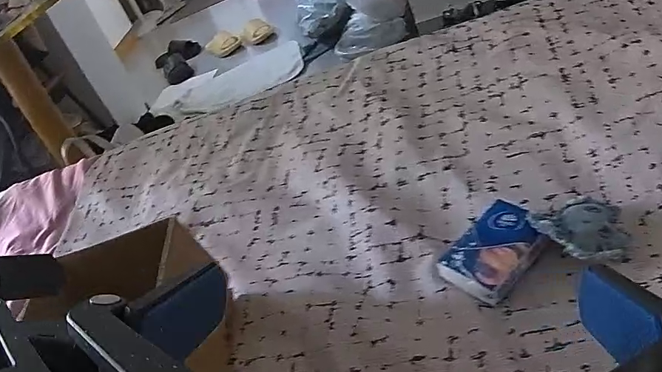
Q: Looking at the gripper camera image, is the blue packet narrower than 50 millimeters? True or false?
A: false
Q: Tell me: right or left, which way does the blue packet have to move to be centred across the width of the photo?
A: left
